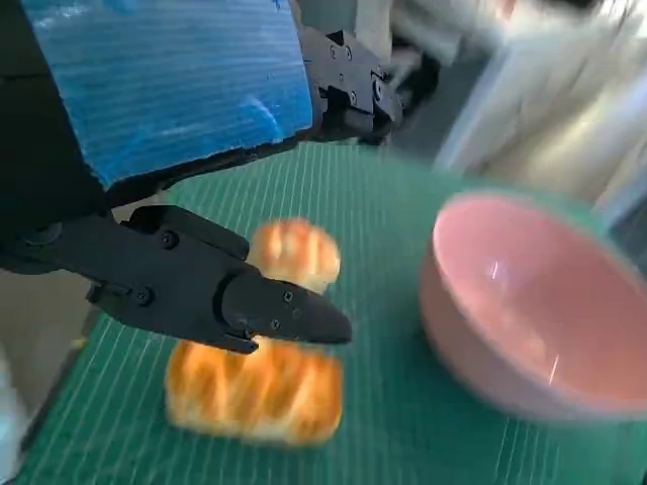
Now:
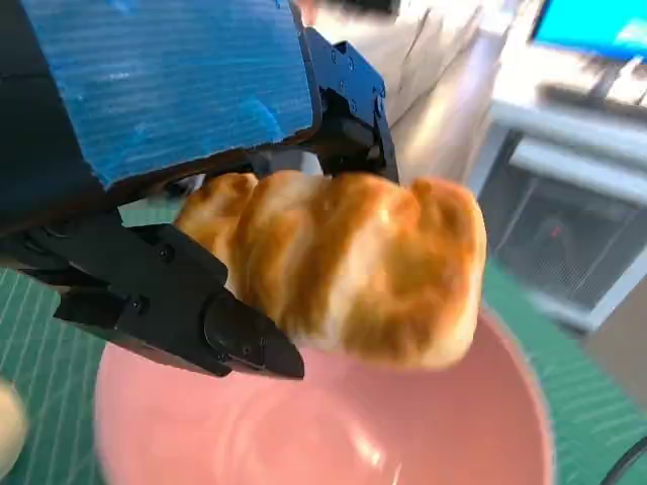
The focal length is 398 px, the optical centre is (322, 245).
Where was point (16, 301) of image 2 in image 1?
[299, 198]
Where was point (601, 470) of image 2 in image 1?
out of view
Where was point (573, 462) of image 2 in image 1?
out of view
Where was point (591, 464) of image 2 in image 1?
out of view
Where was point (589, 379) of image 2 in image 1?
out of view
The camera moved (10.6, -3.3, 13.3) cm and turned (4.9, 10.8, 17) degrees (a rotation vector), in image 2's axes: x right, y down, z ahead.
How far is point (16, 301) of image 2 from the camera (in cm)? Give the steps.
In image 1: (299, 198)
Lens distortion: small
Without the rotation = (299, 198) rotated by (-4.9, -10.8, -17) degrees = (215, 251)
Shift in x = 215 - 16 = 199 px
Pixels from centre = 215 - 322 = -107 px
Depth = (focal length * move right - pixels from centre * move ahead) / shift = (398 * 10.6 - (-107) * 13.3) / 199 = (4218.8 - (-1423.1)) / 199 = 5641.9 / 199 = 28.4 cm
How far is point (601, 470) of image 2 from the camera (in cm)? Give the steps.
In image 1: out of view, so can't triangulate
Depth ≈ 25.7 cm
